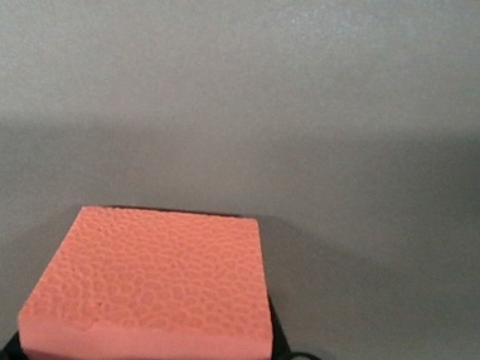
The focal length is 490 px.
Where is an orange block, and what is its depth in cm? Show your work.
Position in the image: (144, 322)
Edge pixels: (19, 324), (270, 324)
Span in the image = 270 - 19 = 251 px
Real span ≈ 6.0 cm
Distance = focal length · real span / span in the image = 490 · 6.0 / 251 = 11.7 cm
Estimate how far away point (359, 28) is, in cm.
16.5
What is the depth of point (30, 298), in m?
0.120
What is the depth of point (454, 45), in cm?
16.5
